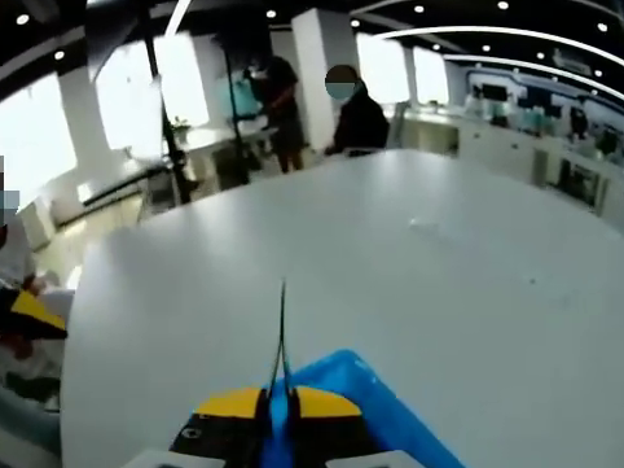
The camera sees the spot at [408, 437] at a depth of 14 cm.
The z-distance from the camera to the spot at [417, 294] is 31 cm.
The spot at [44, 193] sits 247 cm from the camera.
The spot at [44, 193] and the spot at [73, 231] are 87 cm apart.
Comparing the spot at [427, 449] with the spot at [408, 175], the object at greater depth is the spot at [408, 175].
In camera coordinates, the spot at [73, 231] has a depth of 259 cm.
